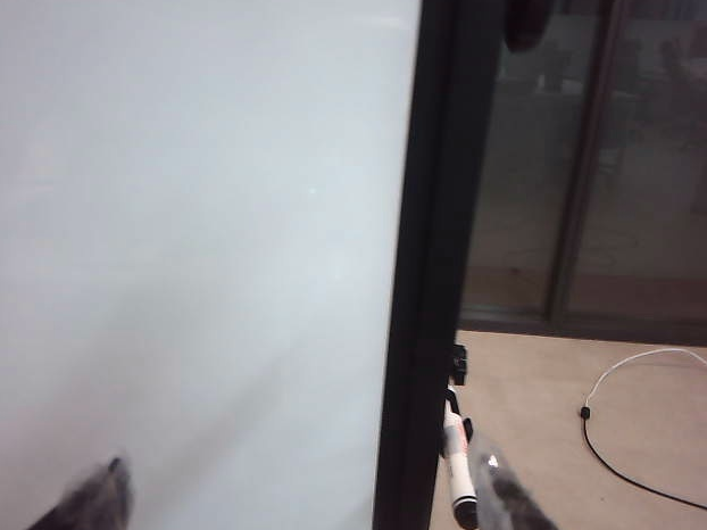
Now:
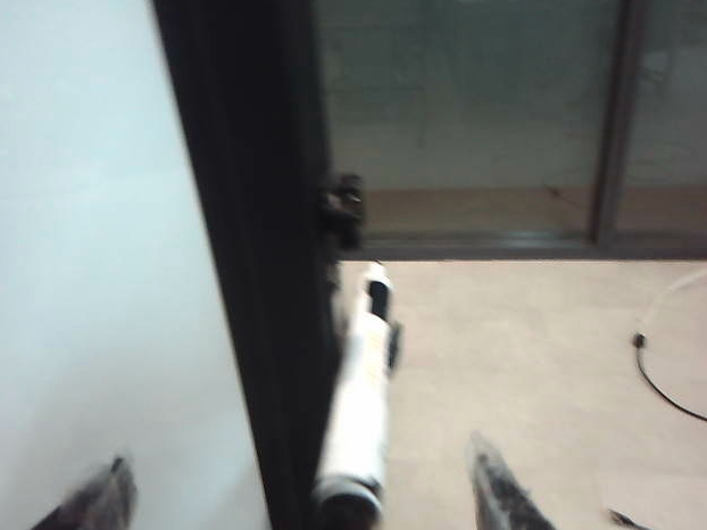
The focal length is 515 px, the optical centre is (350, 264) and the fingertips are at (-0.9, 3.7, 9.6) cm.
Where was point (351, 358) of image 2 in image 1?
[451, 439]
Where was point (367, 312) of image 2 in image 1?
[450, 411]
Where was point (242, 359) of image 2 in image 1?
[383, 436]
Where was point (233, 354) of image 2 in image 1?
[379, 432]
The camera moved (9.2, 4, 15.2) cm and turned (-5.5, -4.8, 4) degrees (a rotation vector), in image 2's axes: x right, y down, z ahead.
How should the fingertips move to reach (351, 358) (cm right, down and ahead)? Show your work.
Match in image 1: (451, 439)
Lens distortion: small
Without the rotation = (451, 439) rotated by (5.5, 4.8, -4) degrees = (504, 380)
Parallax in x = 504 - 351 = 153 px
Pixels from centre = 504 - 350 = 154 px
Depth = (focal length · move right - pixels from centre · move ahead) / parallax = (515 · 9.2 - 154 · 15.2) / 153 = (4738 - 2340.8) / 153 = 2397.2 / 153 = 15.7 cm
Right of the camera = (x - centre x) · depth / focal length = (351 - 350) · 15.7 / 515 = 0.0 cm
Down from the camera = (y - centre y) · depth / focal length = (358 - 264) · 15.7 / 515 = 2.9 cm
Offset = (right, down, depth) - fingertips = (0.0, 2.9, 15.7) - (-0.9, 3.7, 9.6) = (0.9, -0.8, 6.1) cm
Between the fingers? no
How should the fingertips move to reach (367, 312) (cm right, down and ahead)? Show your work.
Match in image 1: (450, 411)
Lens distortion: small
Without the rotation = (450, 411) rotated by (5.5, 4.8, -4) degrees = (501, 353)
Parallax in x = 501 - 367 = 134 px
Pixels from centre = 501 - 350 = 151 px
Depth = (focal length · move right - pixels from centre · move ahead) / parallax = (515 · 9.2 - 151 · 15.2) / 134 = (4738 - 2295.2) / 134 = 2442.8 / 134 = 18.2 cm
Right of the camera = (x - centre x) · depth / focal length = (367 - 350) · 18.2 / 515 = 0.6 cm
Down from the camera = (y - centre y) · depth / focal length = (312 - 264) · 18.2 / 515 = 1.7 cm
Offset = (right, down, depth) - fingertips = (0.6, 1.7, 18.2) - (-0.9, 3.7, 9.6) = (1.5, -2.0, 8.6) cm
Between the fingers? no
